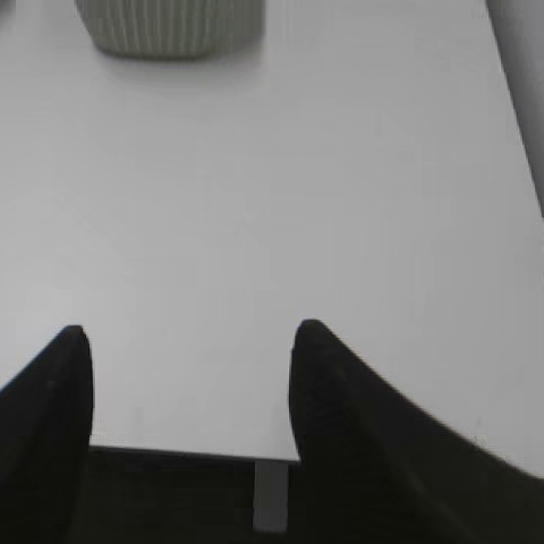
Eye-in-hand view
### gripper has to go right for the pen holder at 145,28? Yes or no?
no

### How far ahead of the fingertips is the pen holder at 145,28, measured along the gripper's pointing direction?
approx. 401mm

